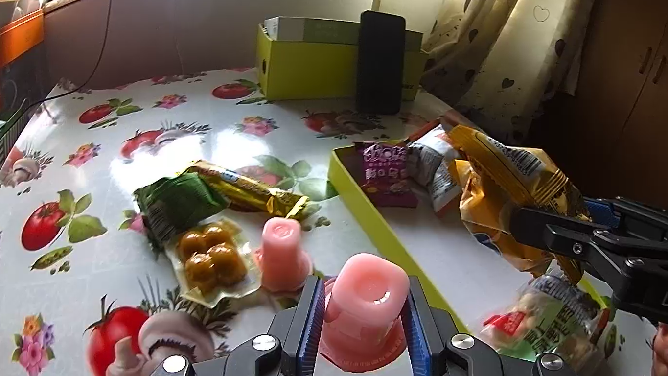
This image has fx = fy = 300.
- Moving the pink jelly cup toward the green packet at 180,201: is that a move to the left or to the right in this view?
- Left
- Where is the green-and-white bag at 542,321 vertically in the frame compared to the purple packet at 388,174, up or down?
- Down
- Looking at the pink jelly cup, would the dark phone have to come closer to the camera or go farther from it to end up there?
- Closer
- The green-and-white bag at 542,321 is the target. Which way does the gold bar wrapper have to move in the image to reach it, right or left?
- Right
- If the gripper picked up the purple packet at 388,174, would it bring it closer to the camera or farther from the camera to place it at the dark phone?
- Farther
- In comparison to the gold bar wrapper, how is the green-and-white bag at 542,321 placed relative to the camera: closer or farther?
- Closer
